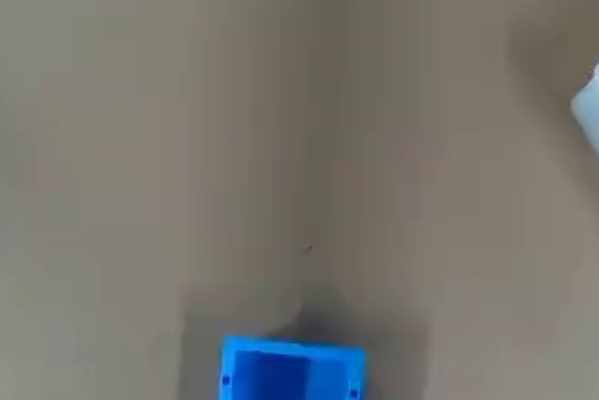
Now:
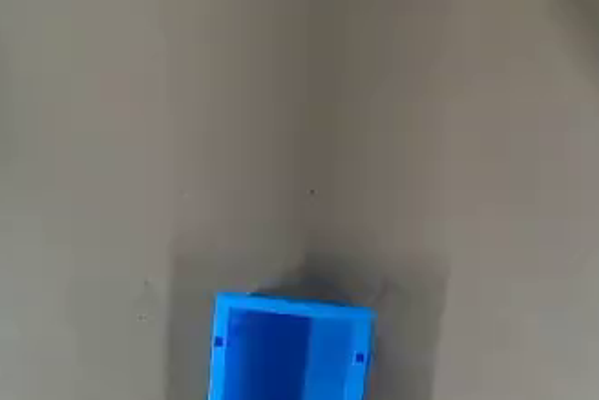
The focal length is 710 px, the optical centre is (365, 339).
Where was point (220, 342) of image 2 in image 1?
[227, 381]
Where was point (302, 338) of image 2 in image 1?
[301, 377]
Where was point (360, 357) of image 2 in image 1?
[354, 393]
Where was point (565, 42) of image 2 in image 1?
[531, 118]
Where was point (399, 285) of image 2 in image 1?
[388, 332]
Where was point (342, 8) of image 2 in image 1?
[336, 90]
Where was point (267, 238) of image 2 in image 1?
[270, 290]
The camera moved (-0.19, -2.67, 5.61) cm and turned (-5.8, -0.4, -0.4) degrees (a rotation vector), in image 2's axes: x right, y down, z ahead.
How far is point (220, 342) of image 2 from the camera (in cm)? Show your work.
Match in image 1: (227, 381)
Lens distortion: small
Without the rotation = (227, 381) rotated by (5.8, 0.4, 0.4) degrees = (232, 308)
Parallax in y = 308 - 342 = -34 px
Pixels from centre = 308 - 339 = -31 px
Depth = (focal length * move down - pixels from centre * move ahead) / parallax = (710 * (-2.67) - (-31) * 5.61) / (-34) = (-1895.7 - (-173.91)) / (-34) = -1721.79 / (-34) = 50.6 cm
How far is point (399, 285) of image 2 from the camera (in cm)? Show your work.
Match in image 1: (388, 332)
Lens distortion: small
Without the rotation = (388, 332) rotated by (5.8, 0.4, 0.4) degrees = (393, 260)
Parallax in y = 260 - 285 = -25 px
Pixels from centre = 260 - 339 = -79 px
Depth = (focal length * move down - pixels from centre * move ahead) / parallax = (710 * (-2.67) - (-79) * 5.61) / (-25) = (-1895.7 - (-443.19)) / (-25) = -1452.51 / (-25) = 58.1 cm
